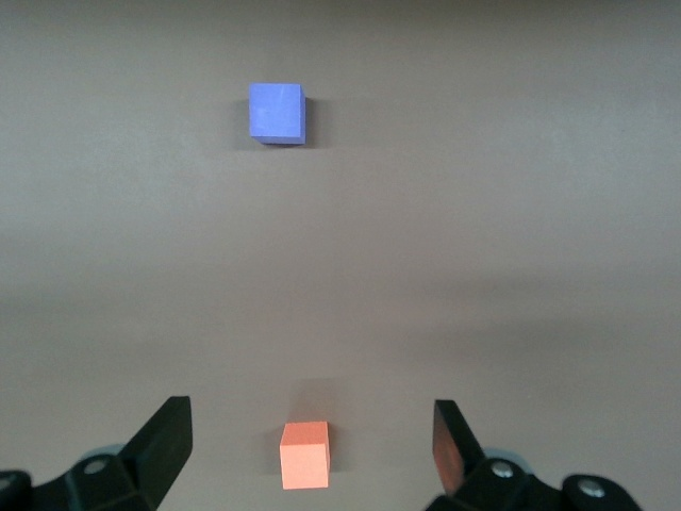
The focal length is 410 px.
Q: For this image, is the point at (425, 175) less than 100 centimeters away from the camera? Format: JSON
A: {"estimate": true}
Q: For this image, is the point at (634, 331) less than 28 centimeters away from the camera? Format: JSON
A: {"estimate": false}
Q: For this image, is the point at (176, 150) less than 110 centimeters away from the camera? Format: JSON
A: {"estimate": true}
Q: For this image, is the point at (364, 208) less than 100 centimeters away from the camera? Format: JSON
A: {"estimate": true}
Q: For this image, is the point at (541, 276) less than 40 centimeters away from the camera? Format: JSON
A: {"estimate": false}
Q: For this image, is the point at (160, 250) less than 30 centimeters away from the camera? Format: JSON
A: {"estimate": false}
